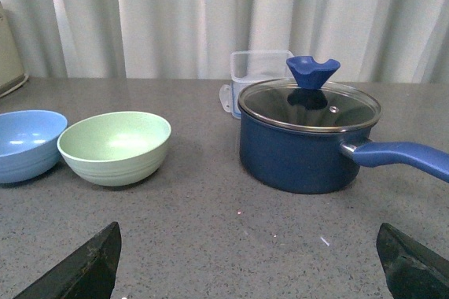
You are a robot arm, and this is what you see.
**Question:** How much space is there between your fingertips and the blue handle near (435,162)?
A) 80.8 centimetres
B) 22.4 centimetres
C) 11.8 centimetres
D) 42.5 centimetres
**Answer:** B

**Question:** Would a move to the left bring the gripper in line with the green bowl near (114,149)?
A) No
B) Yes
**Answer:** B

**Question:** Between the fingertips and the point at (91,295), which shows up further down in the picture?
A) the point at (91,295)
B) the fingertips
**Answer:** A

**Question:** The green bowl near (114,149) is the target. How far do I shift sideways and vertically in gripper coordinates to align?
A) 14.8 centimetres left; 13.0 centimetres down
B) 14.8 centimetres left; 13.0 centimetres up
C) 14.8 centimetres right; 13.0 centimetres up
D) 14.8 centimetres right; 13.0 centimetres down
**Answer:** A

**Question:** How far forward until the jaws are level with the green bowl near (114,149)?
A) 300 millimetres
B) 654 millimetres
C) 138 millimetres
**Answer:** A

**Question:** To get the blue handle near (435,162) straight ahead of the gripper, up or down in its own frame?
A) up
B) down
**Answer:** B

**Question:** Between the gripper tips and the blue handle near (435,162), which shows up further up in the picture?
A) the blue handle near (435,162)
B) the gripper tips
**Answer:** A

